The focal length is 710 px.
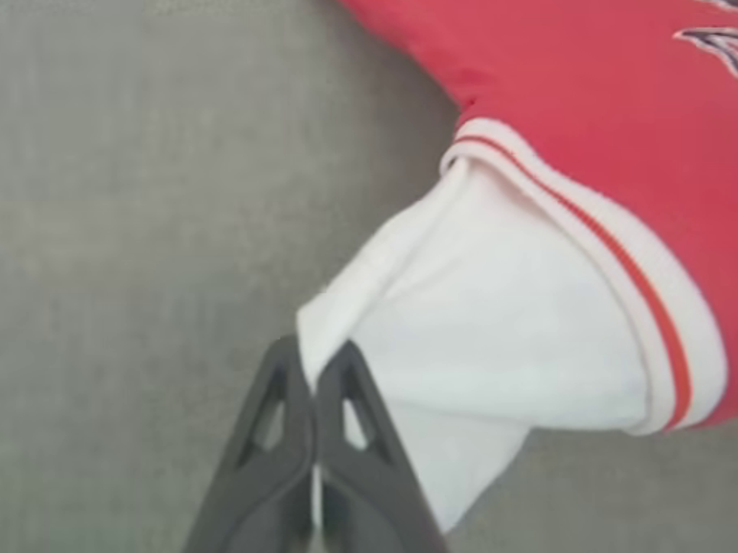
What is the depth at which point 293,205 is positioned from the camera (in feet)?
0.766

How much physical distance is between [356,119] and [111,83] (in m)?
0.093

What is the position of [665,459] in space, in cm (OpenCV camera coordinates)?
(8.4, 5.2, 20.8)

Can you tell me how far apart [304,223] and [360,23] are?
8.8cm

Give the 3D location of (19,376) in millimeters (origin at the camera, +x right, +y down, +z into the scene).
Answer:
(-104, 30, 205)

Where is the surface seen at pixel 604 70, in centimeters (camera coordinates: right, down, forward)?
(7.5, -6.6, 22.6)

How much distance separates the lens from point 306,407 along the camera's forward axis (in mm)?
83

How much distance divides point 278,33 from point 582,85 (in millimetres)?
118

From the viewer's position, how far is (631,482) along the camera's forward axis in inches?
8.06

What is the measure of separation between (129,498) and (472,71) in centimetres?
16.1

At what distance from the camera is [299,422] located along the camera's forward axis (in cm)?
8.1

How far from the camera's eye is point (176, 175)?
0.237 meters

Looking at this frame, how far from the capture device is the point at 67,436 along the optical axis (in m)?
0.199

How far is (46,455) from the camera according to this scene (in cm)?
19.6

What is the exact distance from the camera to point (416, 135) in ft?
0.810

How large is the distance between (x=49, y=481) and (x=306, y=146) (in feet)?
0.436

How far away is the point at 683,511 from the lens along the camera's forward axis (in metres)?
0.203
